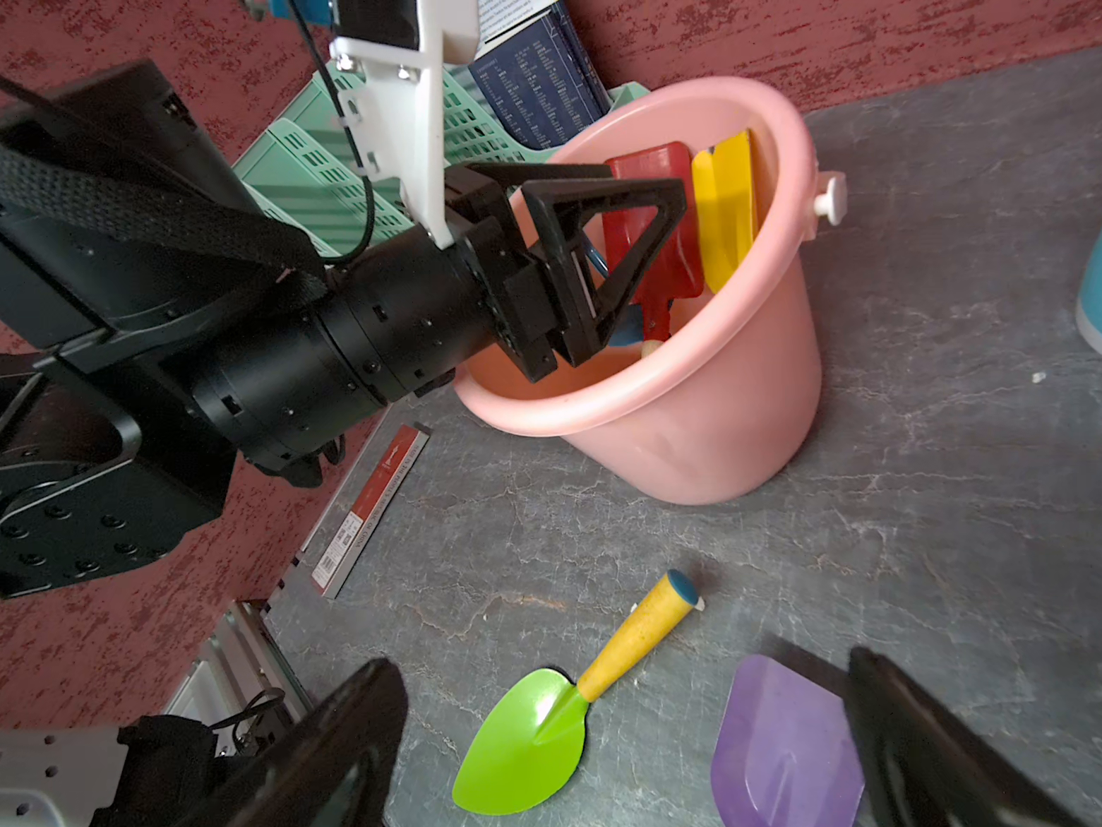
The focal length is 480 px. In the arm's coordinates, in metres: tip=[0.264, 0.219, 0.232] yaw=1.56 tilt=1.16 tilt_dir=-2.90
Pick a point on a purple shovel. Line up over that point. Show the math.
Purple shovel: at (784, 760)
Going straight down, the gripper lands at: (830, 749)
Error right in the picture ≈ -0.026 m
Error up in the picture ≈ -0.004 m
Picture right, in the arm's axes = (cos(yaw), sin(yaw)) = (cos(1.56), sin(1.56)) = (0.011, 1.000)
Picture up, in the arm's axes = (-sin(yaw), cos(yaw)) = (-1.000, 0.011)
Move = error right * picture right + error up * picture up = -0.026 * (0.011, 1.000) + (-0.004) * (-1.000, 0.011) = (0.004, -0.026) m
Goal = tip + move = (0.264, 0.219) + (0.004, -0.026) = (0.268, 0.193) m
Length of the move = sqrt(0.004^2 + (-0.026)^2) = 0.026 m
Lined up to begin with (within 0.02 m)? 0.026 >= 0.02, so no
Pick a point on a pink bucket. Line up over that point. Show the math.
Pink bucket: at (695, 419)
Going straight down, the gripper lands at: (830, 749)
Error right in the picture ≈ -0.011 m
Error up in the picture ≈ 0.122 m
Picture right, in the arm's axes = (cos(yaw), sin(yaw)) = (cos(1.56), sin(1.56)) = (0.011, 1.000)
Picture up, in the arm's axes = (-sin(yaw), cos(yaw)) = (-1.000, 0.011)
Move = error right * picture right + error up * picture up = -0.011 * (0.011, 1.000) + 0.122 * (-1.000, 0.011) = (-0.122, -0.010) m
Goal = tip + move = (0.264, 0.219) + (-0.122, -0.010) = (0.142, 0.209) m
Length of the move = sqrt((-0.122)^2 + (-0.010)^2) = 0.122 m
Lined up to begin with (within 0.02 m)? 0.122 >= 0.02, so no
